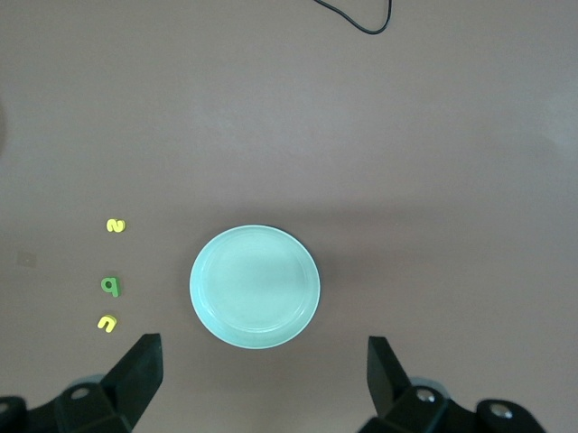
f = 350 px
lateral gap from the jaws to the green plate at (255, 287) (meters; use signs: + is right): -0.043
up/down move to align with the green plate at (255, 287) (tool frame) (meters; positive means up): -0.095
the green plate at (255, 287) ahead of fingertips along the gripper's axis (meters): 0.381
